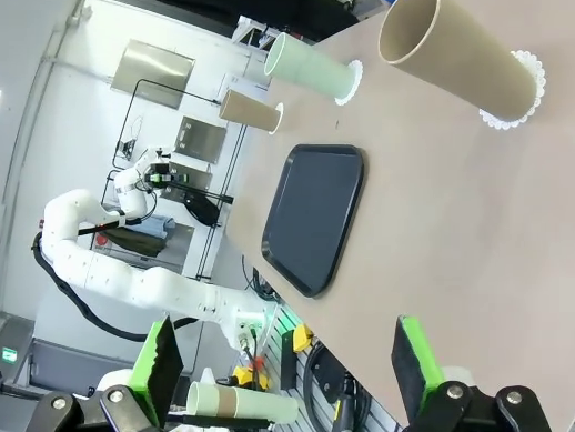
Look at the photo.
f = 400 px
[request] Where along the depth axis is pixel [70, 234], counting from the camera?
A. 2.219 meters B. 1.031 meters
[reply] B
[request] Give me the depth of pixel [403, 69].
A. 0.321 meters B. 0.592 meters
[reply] A
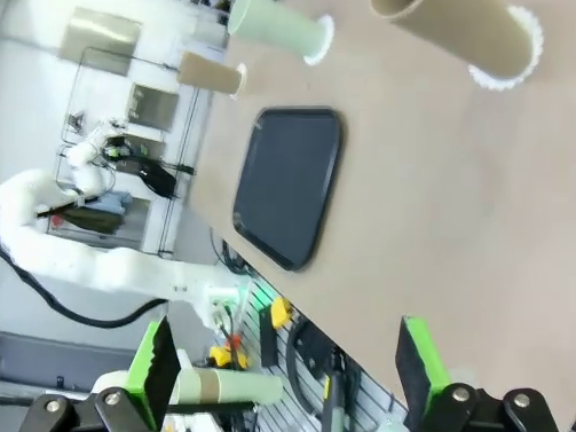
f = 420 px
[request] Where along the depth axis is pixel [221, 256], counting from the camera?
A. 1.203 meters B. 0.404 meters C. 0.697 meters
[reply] A
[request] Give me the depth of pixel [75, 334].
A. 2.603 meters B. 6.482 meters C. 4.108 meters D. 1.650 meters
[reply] C
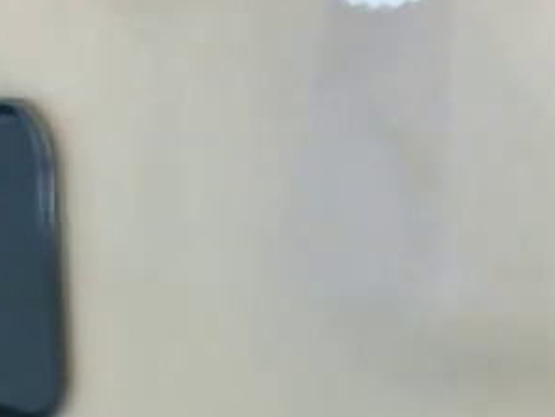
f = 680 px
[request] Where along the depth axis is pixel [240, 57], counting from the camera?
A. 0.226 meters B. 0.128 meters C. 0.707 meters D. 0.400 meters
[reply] D
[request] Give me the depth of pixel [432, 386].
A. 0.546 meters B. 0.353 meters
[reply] B
